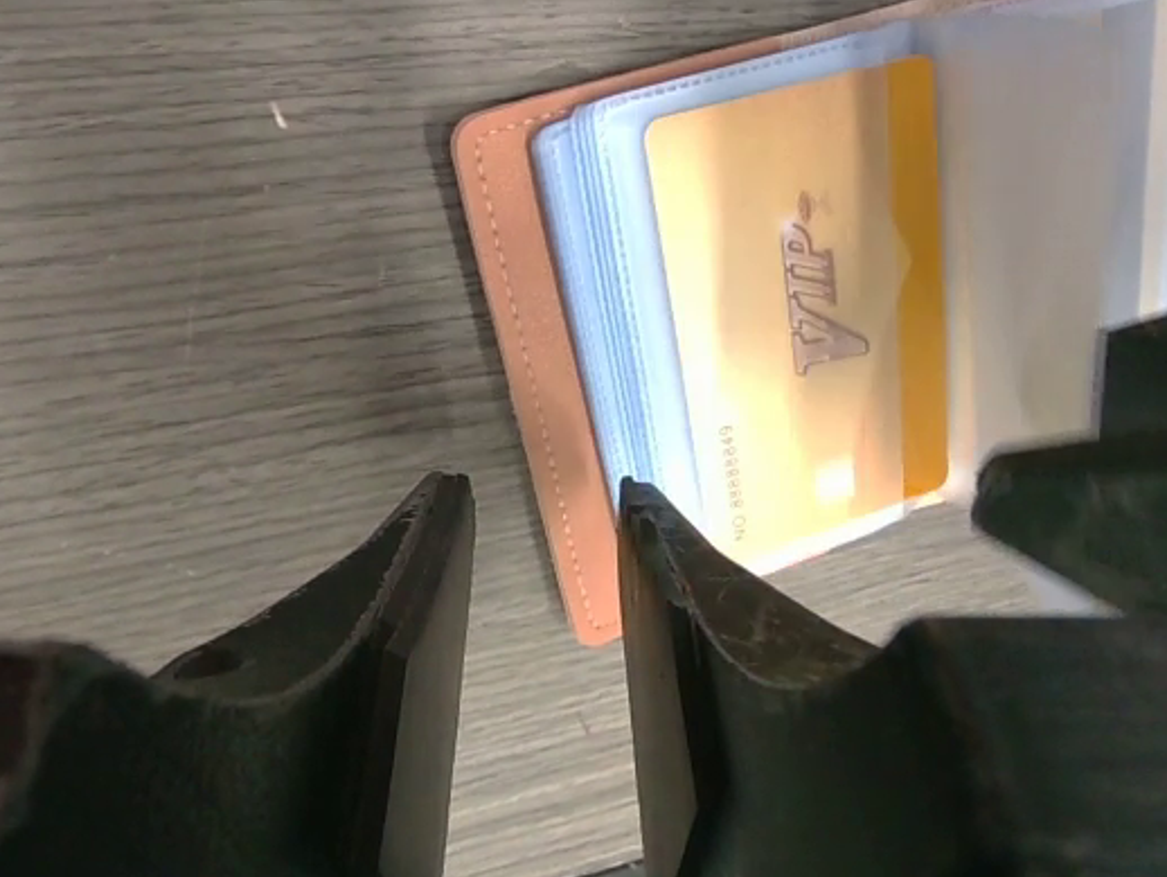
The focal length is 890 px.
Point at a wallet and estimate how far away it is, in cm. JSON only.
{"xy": [586, 179], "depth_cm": 14.2}
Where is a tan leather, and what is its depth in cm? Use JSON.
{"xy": [492, 138], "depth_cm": 13.8}
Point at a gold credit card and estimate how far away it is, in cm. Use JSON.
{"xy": [796, 195], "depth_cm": 15.1}
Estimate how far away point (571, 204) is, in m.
0.143
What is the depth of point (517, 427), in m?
0.162
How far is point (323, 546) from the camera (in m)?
0.158
